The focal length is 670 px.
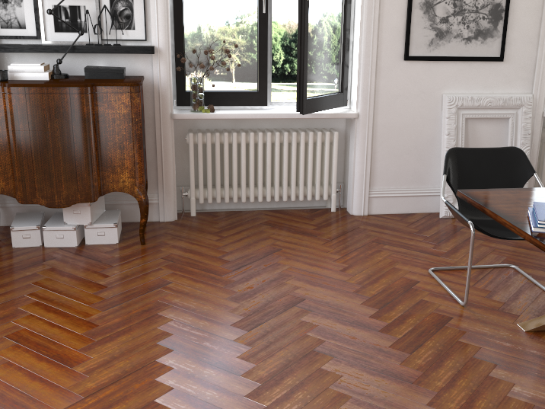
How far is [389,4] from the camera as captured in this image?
5.54 metres

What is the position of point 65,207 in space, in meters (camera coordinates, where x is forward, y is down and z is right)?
(4.90, 0.02, -1.49)

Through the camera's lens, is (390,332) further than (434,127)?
No

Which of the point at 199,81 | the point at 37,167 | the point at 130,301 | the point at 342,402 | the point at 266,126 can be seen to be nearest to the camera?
the point at 342,402

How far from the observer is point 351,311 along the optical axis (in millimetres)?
4004

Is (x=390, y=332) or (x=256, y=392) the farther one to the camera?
(x=390, y=332)

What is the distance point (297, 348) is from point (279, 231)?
6.68 ft

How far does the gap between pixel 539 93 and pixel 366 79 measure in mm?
1574

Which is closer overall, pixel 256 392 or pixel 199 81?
pixel 256 392

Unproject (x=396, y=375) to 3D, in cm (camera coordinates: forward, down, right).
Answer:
(327, 84, 61)

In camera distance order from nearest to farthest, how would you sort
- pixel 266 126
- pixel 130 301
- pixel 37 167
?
pixel 130 301
pixel 37 167
pixel 266 126

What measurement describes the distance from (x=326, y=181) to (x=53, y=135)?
2359 millimetres

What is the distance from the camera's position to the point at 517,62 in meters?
5.82

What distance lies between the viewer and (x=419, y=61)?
5.70m

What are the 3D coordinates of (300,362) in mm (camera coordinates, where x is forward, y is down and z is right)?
(3393, 804, 141)

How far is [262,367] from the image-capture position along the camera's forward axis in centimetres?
335

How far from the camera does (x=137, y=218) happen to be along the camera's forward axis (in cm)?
570

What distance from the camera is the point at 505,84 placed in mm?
5859

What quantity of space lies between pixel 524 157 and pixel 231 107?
251cm

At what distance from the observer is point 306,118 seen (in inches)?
231

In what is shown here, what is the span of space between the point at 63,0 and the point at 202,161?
5.37ft

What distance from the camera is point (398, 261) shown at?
4.84m

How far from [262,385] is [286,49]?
6340mm
